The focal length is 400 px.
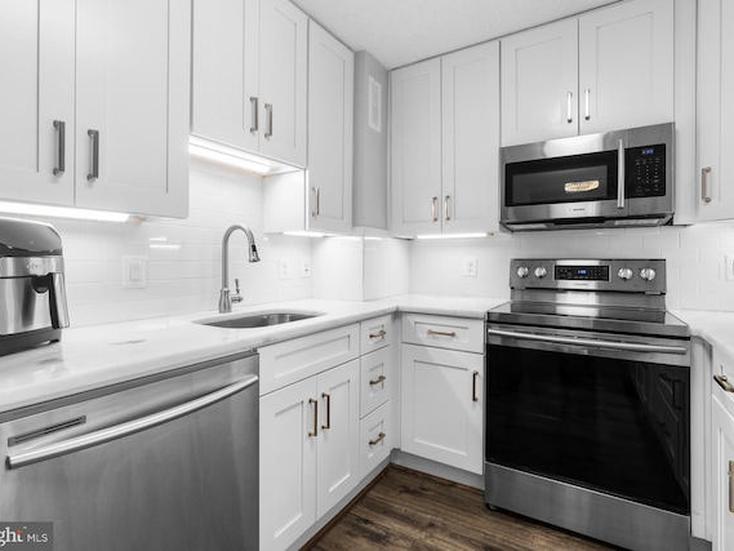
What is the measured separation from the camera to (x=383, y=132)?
259 cm

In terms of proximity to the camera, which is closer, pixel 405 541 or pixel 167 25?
pixel 167 25

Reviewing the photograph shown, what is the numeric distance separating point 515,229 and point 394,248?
0.79 metres

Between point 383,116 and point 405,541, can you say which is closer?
point 405,541

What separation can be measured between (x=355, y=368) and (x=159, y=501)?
0.98 m

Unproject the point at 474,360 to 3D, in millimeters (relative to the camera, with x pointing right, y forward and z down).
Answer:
(538, 1995, 426)

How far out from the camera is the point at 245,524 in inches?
52.1

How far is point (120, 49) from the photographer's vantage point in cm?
129

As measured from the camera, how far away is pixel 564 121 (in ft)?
6.79

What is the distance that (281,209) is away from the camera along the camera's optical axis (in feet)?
7.10

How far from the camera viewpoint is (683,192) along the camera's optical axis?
5.91ft

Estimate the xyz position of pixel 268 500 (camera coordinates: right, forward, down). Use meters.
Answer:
(-0.35, 1.43, 0.79)

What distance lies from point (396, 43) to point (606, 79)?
1.13 metres

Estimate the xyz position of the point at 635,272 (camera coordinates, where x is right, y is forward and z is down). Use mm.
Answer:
(1414, 2077, -14)

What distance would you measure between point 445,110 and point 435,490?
84.8 inches

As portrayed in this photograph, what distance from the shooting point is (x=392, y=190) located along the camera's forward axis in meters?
2.61

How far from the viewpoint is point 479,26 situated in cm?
215

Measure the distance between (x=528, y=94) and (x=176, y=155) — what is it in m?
1.79

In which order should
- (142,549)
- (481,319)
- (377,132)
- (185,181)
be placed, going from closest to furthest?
(142,549) < (185,181) < (481,319) < (377,132)

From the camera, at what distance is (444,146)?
2.43m

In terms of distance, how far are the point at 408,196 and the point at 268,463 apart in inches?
68.1

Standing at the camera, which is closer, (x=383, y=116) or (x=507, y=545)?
(x=507, y=545)

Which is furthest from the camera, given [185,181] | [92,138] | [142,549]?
[185,181]
